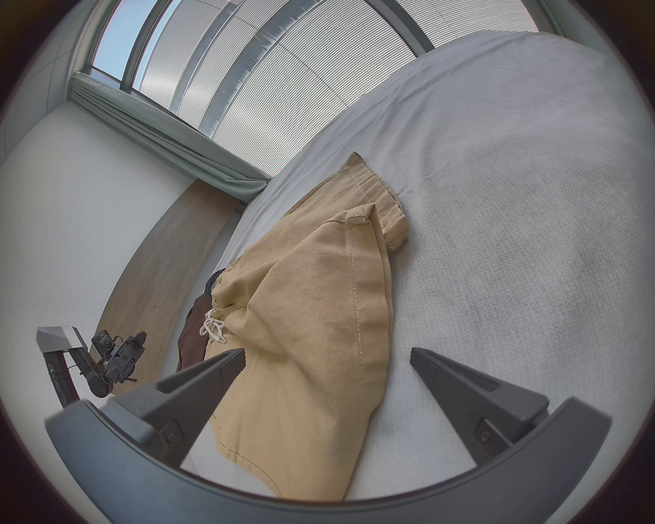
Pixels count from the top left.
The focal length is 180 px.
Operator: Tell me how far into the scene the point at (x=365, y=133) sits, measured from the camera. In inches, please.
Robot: Around 12.5 in
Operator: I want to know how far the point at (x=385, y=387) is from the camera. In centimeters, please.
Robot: Around 8.8 cm
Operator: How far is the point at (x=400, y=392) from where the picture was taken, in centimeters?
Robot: Around 8.1 cm
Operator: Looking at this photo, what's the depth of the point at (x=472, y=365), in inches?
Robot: Around 2.4 in
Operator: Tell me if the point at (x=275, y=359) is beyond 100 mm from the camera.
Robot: Yes
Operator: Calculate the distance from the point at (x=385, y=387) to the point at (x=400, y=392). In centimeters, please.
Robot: Around 1.0 cm
